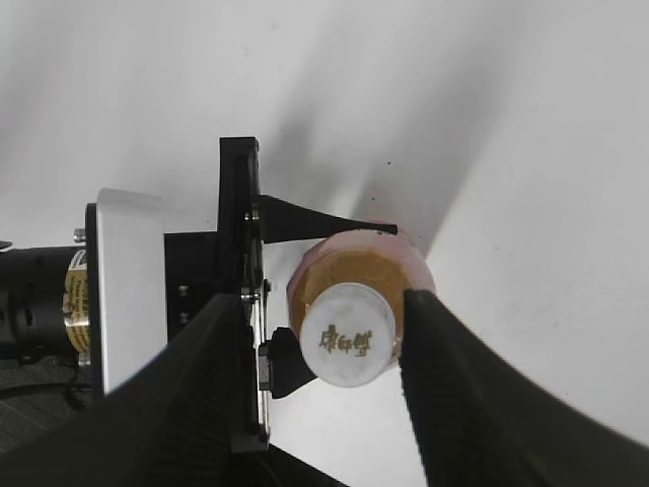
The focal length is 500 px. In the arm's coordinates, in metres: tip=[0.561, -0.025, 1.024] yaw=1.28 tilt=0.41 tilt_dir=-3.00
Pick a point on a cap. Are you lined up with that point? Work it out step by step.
Cap: pixel (349, 349)
Where the gripper would land: (337, 304)
Gap right in the picture ~ 0.004 m
Gap up in the picture ~ -0.012 m
Picture right, in the arm's axes = (cos(yaw), sin(yaw)) = (cos(1.28), sin(1.28)) = (0.287, 0.958)
Picture up, in the arm's axes = (-sin(yaw), cos(yaw)) = (-0.958, 0.287)
Move = gap right * picture right + gap up * picture up = 0.004 * (0.287, 0.958) + (-0.012) * (-0.958, 0.287) = (0.013, 0.000) m
Goal = tip + move = (0.561, -0.025) + (0.013, 0.000) = (0.574, -0.025) m
Distance to move = sqrt(0.013**2 + 0.000**2) = 0.013 m
Lined up (within 0.02 m)? 0.013 < 0.02, so yes
